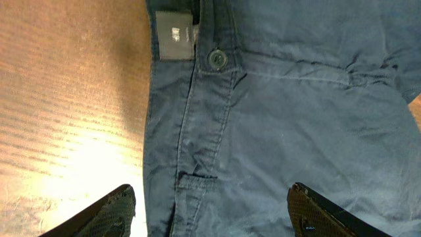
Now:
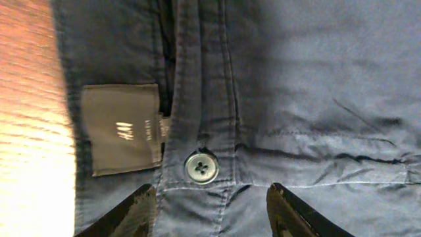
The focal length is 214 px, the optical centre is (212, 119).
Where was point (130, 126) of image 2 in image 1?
[178, 32]
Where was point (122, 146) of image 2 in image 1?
[173, 44]
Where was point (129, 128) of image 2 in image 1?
[177, 33]
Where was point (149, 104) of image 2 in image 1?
[187, 18]
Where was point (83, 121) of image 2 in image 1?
[155, 28]
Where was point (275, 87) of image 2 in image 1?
[254, 13]
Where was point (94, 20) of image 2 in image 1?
out of view
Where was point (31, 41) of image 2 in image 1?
out of view
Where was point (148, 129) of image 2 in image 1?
[187, 33]
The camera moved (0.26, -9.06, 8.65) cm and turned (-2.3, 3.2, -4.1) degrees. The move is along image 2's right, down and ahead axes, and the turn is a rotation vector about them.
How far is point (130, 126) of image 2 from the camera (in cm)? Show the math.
In image 1: (178, 32)
Lens distortion: small
Corrected for the turn = (178, 32) rotated by (2.3, -3.2, 4.1) degrees = (172, 18)
Disparity in y = 18 - 126 = -108 px
Pixels from centre = 18 - 119 = -101 px
Depth = (focal length * move down - pixels from centre * move ahead) / disparity = (214 * (-9.06) - (-101) * 8.65) / (-108) = (-1938.84 - (-873.65)) / (-108) = -1065.19 / (-108) = 9.9 cm
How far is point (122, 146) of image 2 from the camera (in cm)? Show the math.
In image 1: (173, 44)
Lens distortion: small
Corrected for the turn = (173, 44) rotated by (2.3, -3.2, 4.1) degrees = (166, 30)
Disparity in y = 30 - 146 = -116 px
Pixels from centre = 30 - 119 = -89 px
Depth = (focal length * move down - pixels from centre * move ahead) / disparity = (214 * (-9.06) - (-89) * 8.65) / (-116) = (-1938.84 - (-769.85)) / (-116) = -1168.99 / (-116) = 10.1 cm
